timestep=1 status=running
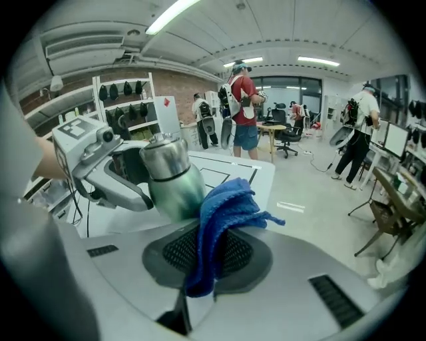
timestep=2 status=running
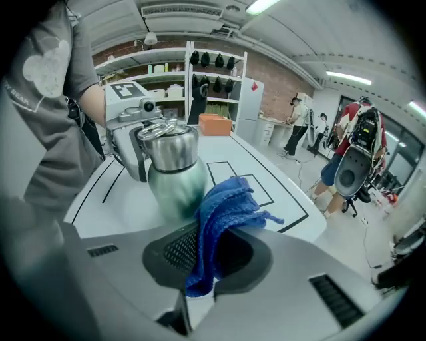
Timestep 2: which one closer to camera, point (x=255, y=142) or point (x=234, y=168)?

point (x=234, y=168)

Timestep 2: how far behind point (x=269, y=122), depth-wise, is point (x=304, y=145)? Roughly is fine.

91 cm

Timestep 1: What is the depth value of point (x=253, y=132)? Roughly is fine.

124 cm

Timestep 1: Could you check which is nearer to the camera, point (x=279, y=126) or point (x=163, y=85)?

point (x=279, y=126)

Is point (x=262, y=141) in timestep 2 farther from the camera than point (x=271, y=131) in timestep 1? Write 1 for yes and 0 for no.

1

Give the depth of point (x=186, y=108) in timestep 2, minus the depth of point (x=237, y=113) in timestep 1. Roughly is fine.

43 cm

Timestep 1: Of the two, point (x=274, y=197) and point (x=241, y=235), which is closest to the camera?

point (x=241, y=235)

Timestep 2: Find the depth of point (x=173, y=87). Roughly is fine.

137 cm

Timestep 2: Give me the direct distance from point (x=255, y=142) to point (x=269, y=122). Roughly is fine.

67 cm

